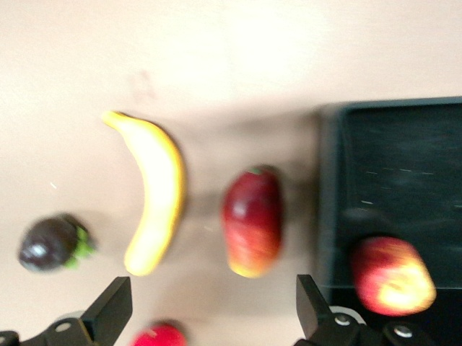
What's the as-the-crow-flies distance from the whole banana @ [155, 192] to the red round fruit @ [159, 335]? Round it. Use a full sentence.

The distance from the whole banana to the red round fruit @ [159, 335] is 19 centimetres.

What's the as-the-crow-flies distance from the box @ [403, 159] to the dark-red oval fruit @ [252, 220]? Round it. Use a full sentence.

The distance from the box to the dark-red oval fruit @ [252, 220] is 17 centimetres.

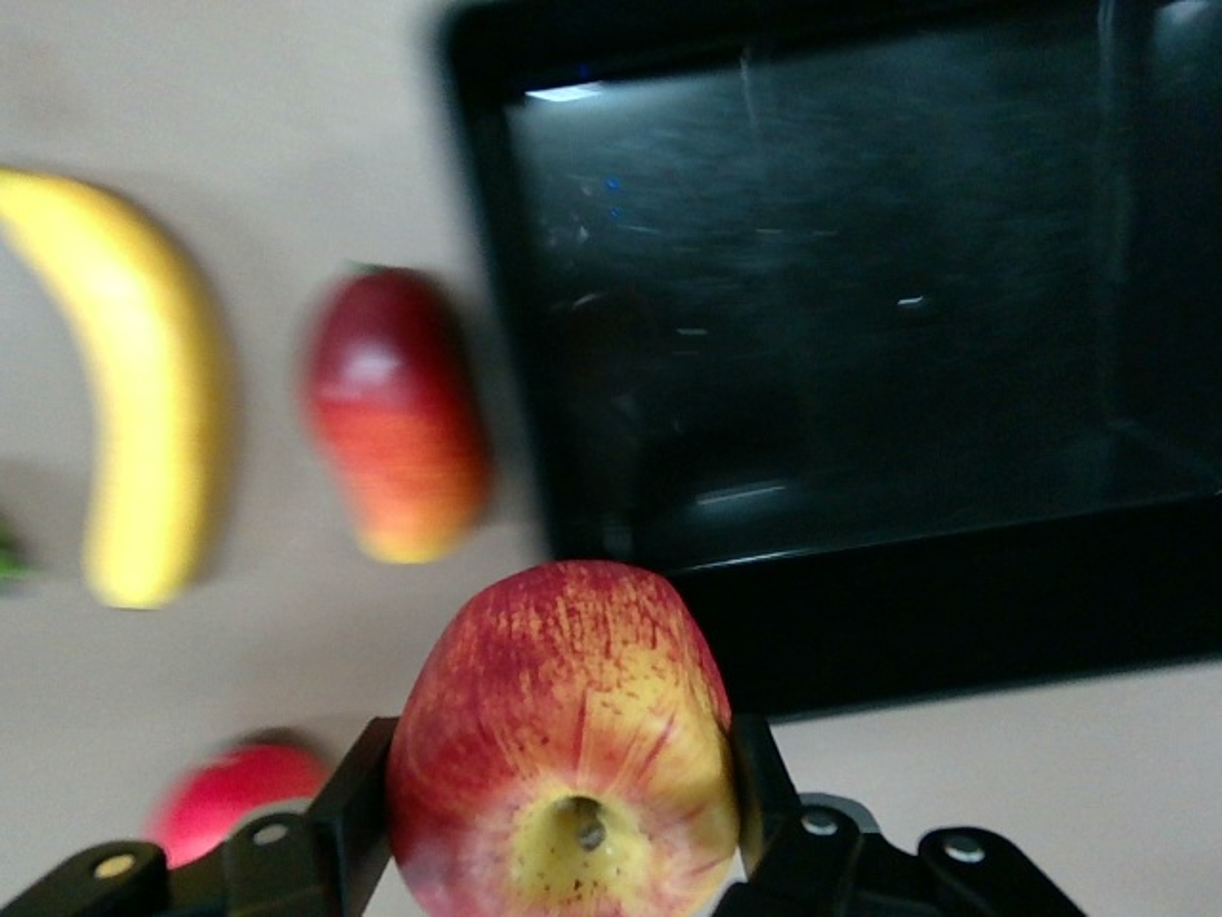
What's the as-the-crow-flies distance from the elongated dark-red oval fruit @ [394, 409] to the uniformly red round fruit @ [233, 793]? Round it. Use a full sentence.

The distance from the elongated dark-red oval fruit @ [394, 409] to the uniformly red round fruit @ [233, 793] is 22 centimetres.

